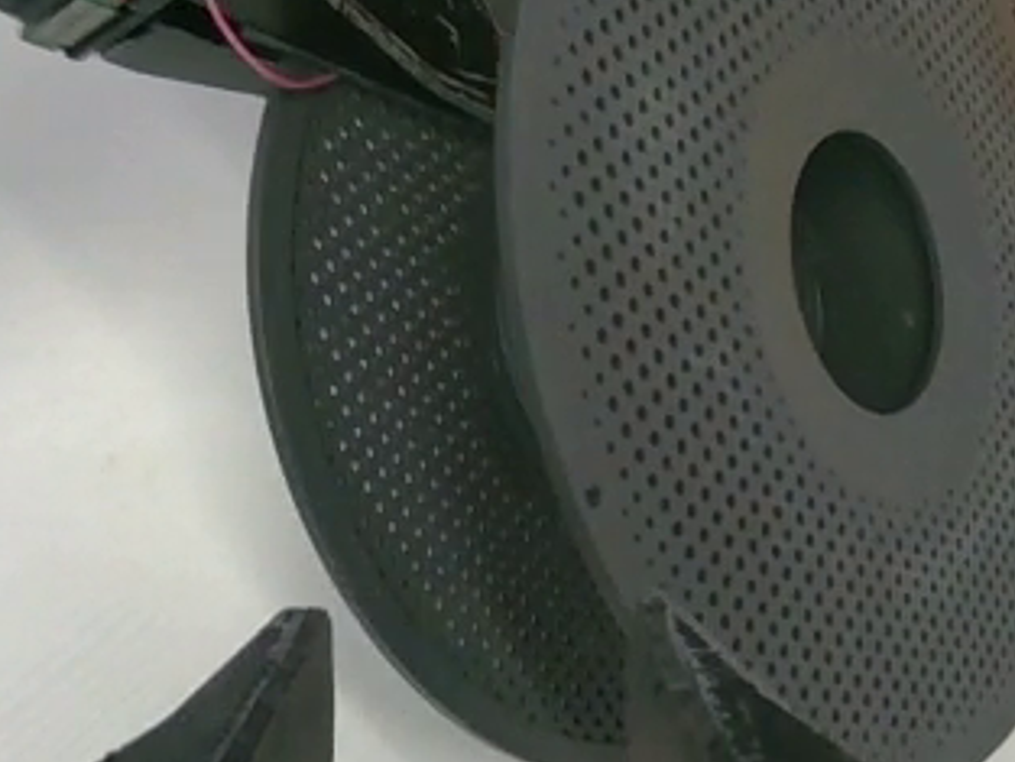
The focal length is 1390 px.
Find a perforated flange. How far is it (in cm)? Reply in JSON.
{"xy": [400, 426], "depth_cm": 26.4}
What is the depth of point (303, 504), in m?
0.252
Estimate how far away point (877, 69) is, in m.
0.264
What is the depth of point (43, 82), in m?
0.425
